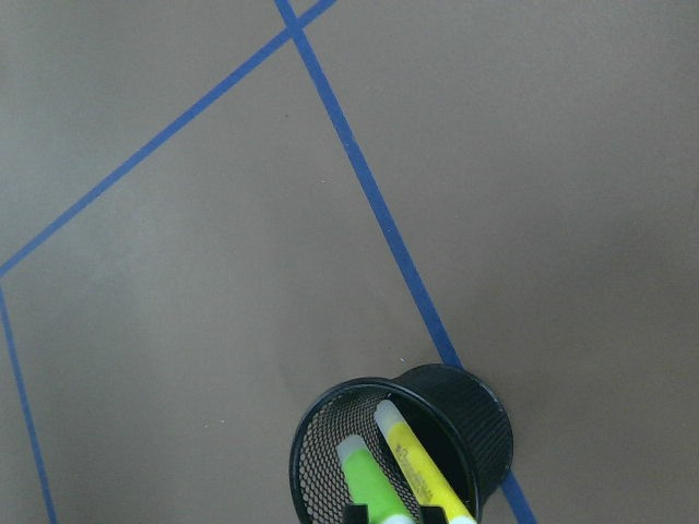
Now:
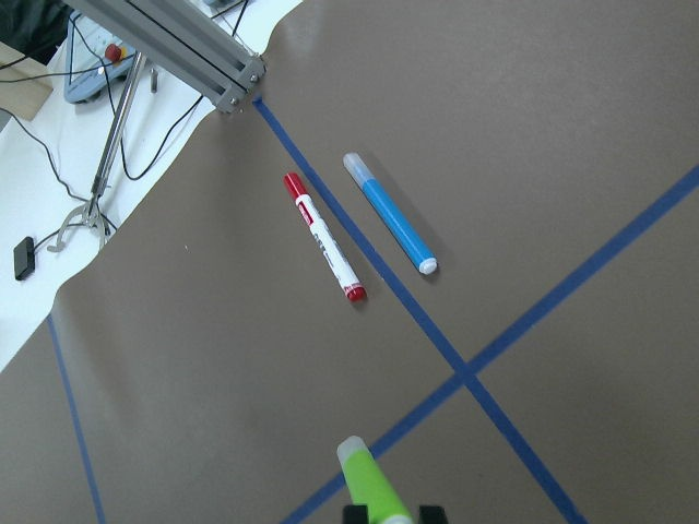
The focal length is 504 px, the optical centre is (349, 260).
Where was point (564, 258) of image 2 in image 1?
out of view
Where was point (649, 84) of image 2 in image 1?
out of view
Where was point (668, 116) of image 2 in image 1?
out of view
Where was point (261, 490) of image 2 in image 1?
[108, 144]
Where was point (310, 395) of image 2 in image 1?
[161, 57]
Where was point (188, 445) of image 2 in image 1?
[50, 110]
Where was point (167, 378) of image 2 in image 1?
[37, 48]
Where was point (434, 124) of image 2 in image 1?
out of view
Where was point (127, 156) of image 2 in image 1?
out of view
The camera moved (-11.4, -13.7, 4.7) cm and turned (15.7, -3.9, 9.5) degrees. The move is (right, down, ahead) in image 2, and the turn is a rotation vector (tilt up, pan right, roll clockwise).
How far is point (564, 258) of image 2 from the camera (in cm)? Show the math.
Match in image 1: out of view, so can't triangulate
Depth ≈ 34.2 cm
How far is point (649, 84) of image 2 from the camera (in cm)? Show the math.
Match in image 1: out of view, so can't triangulate
Depth ≈ 33.9 cm
